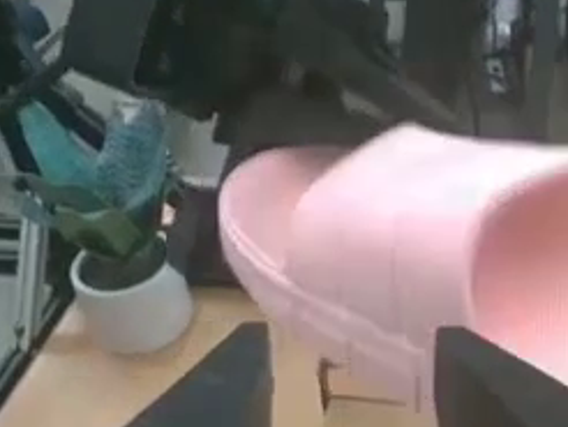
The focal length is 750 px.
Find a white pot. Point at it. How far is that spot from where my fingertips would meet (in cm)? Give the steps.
Where the fingertips would meet: pixel (348, 380), depth ≈ 10.9 cm
White pot: pixel (135, 317), depth ≈ 66.6 cm
Ahead = object depth − fingertip depth = 66.6 − 10.9 = 55.7 cm
Right of the fingertips ≈ -13.5 cm
Down from the fingertips ≈ 3.9 cm
Total distance = √(ahead² + right² + down²) = √(55.7² + (-13.5)² + 3.9²) = 57.4 cm
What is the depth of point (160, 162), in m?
0.610
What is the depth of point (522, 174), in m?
0.212
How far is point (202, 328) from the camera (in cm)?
70.6
